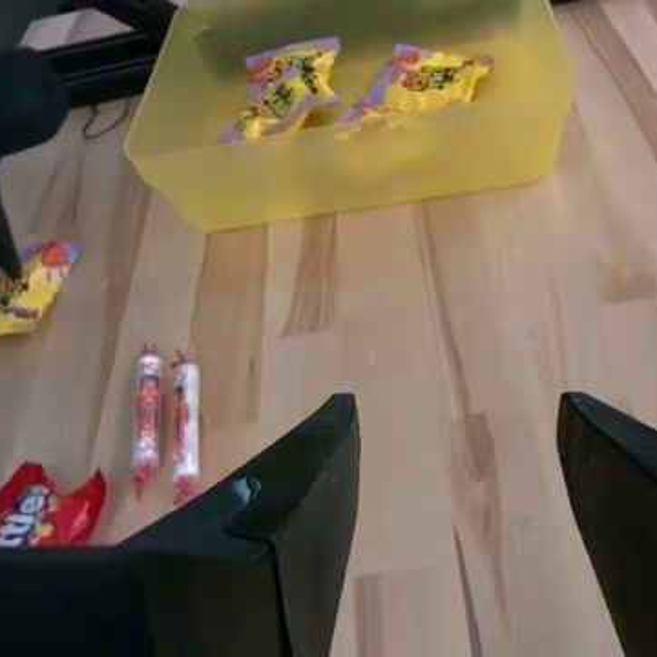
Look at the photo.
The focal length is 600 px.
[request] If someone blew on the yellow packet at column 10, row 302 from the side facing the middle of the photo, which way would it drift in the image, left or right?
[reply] left
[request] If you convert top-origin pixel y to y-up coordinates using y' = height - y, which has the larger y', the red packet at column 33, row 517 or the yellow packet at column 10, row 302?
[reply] the yellow packet
